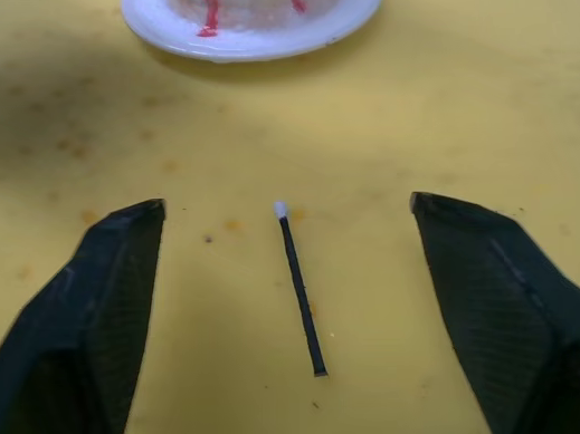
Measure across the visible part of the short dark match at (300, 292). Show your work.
Actual size ≈ 5.0 cm
Edges: (278, 201), (321, 376)
Size in pixels = √((321 − 278)² + (376 − 201)²) = 180 px
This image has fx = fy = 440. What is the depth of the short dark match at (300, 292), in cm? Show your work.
Depth = focal length × actual size ÷ size in pixels = 440 × 5.0 ÷ 180 = 12.2 cm
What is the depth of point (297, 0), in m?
0.170
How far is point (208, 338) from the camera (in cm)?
10.5
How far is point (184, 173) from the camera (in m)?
0.143
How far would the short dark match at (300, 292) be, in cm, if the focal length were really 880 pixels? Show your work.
Depth = focal length × actual size ÷ size in pixels = 880 × 5.0 ÷ 180 = 24.4 cm
